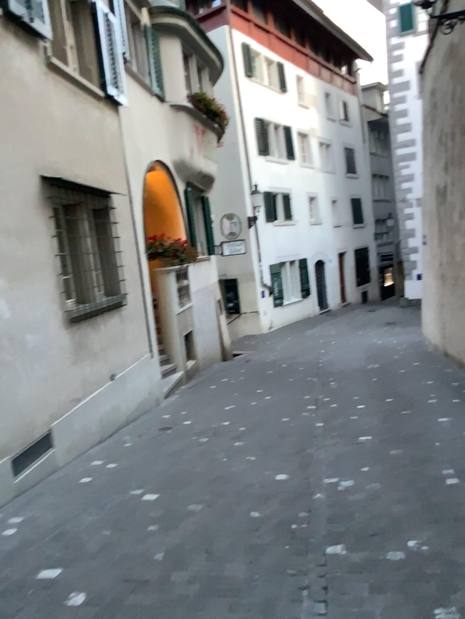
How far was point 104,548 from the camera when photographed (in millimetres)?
3055

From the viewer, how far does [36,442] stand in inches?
181

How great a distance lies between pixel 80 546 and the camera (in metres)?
3.11

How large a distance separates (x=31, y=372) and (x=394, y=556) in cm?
329

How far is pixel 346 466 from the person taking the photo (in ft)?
13.9

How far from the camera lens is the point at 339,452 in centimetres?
466

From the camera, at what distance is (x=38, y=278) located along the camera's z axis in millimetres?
4797

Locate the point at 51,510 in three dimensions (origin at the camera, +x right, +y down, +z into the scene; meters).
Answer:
(-1.31, 1.51, 3.73)

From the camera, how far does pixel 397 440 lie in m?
4.75

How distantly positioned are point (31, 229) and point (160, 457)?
245 centimetres

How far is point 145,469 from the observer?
4551 millimetres

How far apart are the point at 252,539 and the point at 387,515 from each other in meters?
0.88

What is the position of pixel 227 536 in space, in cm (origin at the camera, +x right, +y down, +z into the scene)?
(-2, 143, 313)

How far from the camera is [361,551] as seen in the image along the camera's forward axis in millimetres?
2816

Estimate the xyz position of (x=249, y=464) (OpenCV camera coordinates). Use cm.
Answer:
(16, 144, 455)

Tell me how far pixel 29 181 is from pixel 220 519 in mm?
3370
